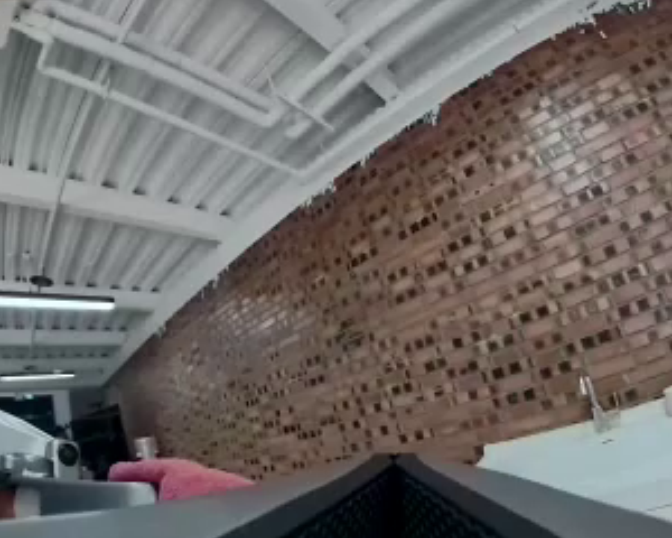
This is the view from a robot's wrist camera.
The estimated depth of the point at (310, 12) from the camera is 1.39 m.
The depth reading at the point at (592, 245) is 1.09 m.
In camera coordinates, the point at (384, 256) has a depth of 1.78 m.
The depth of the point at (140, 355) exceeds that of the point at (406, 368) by 2.73 m.
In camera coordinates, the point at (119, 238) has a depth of 2.88 m.
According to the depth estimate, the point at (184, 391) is 3.28 m from the camera.
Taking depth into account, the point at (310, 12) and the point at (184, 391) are 3.36 m apart.
